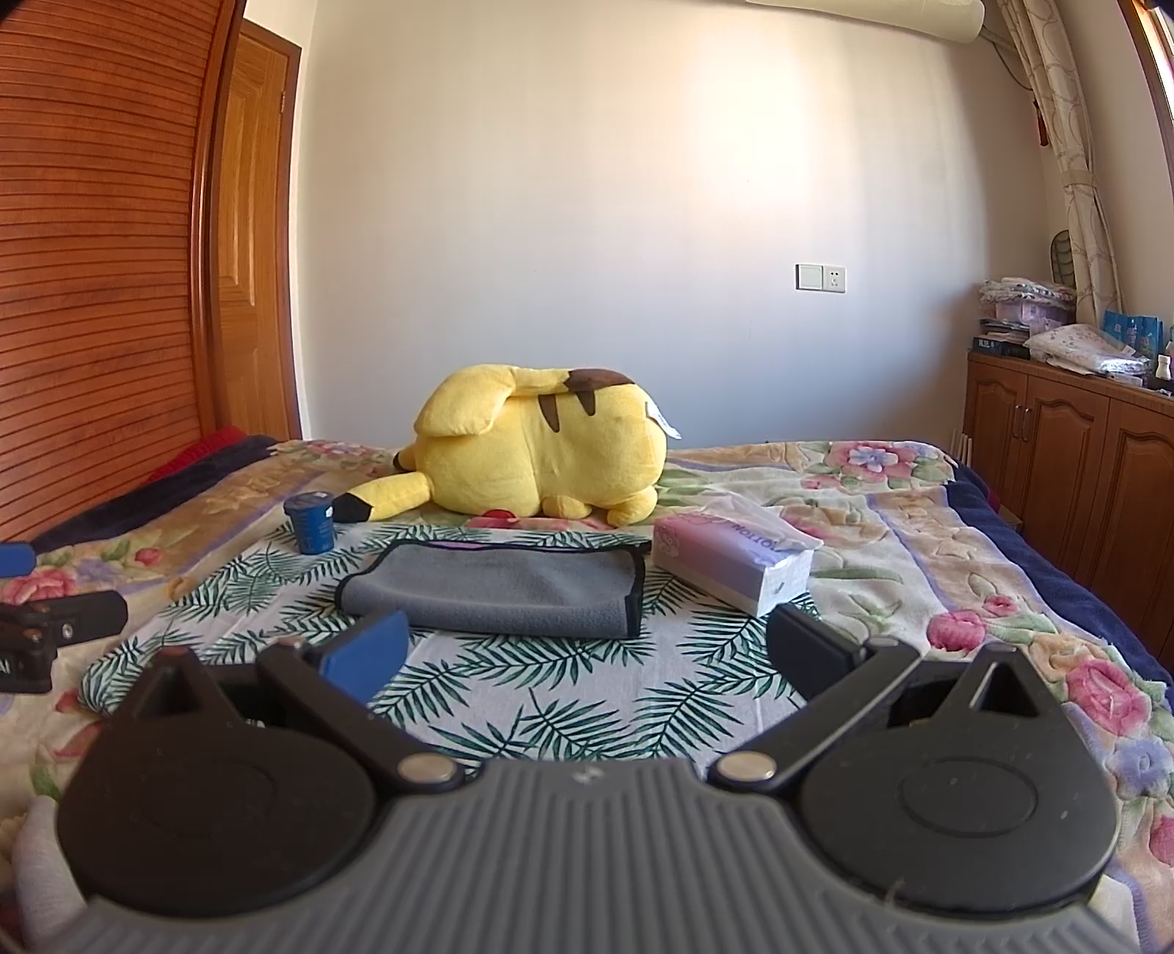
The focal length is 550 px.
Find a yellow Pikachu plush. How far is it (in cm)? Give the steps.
Pixel: (523, 442)
Endpoints: (505, 510), (507, 366)
Span in the image = √((507 − 505)² + (510 − 366)²) = 144 px
Physical span ≈ 21.6 cm
Distance from the camera = focal length × physical span ÷ span in the image = 550 × 21.6 ÷ 144 = 82.5 cm
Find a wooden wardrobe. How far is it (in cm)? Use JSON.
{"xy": [144, 395], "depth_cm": 74.1}
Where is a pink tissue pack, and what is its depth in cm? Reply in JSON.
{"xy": [752, 561], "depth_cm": 48.3}
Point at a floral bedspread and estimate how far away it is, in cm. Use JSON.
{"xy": [902, 568], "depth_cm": 59.1}
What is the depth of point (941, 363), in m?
1.567
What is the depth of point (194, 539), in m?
0.632
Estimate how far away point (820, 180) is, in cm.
146.5
